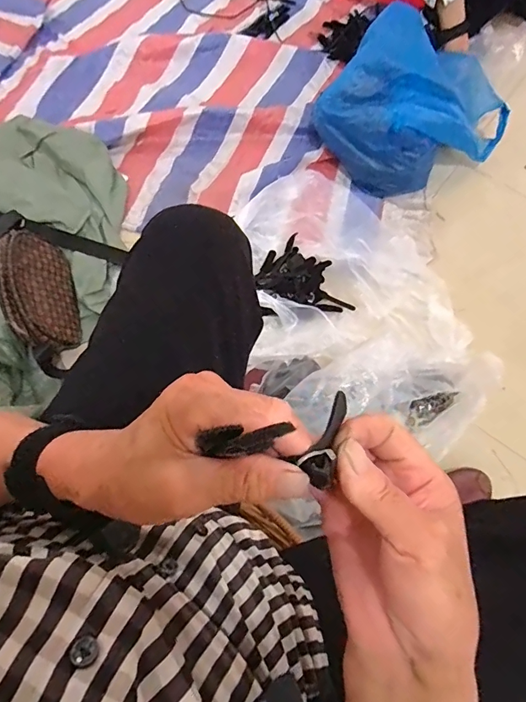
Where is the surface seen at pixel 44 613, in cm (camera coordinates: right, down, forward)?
(-10.2, 12.2, 19.9)

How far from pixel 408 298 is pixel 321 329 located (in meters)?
0.275

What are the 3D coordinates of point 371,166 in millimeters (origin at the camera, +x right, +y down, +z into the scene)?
(251, -425, 967)

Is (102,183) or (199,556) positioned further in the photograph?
(102,183)

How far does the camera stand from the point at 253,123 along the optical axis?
107.8 cm

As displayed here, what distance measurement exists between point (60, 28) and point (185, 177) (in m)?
0.719

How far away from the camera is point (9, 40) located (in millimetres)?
1253

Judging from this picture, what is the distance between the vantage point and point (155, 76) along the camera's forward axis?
1179 millimetres

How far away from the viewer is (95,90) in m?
1.145

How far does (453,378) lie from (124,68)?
3.876 feet

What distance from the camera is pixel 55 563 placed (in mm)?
207

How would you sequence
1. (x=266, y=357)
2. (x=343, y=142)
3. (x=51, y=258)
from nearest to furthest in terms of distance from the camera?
(x=266, y=357), (x=51, y=258), (x=343, y=142)

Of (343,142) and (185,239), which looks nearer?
(185,239)

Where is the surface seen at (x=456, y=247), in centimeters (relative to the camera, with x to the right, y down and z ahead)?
(54.7, -29.3, 119.0)

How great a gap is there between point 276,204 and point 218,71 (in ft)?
1.724

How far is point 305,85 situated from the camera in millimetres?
1181

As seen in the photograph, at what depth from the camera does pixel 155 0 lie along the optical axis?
132.3 cm

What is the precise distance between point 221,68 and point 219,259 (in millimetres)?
1007

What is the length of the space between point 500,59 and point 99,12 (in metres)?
1.172

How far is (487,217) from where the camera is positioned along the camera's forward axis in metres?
1.139

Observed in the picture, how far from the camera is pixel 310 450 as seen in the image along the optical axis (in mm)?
198

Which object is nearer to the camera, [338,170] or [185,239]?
[185,239]

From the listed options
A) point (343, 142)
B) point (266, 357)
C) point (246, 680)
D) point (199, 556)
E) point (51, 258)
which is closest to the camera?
point (246, 680)
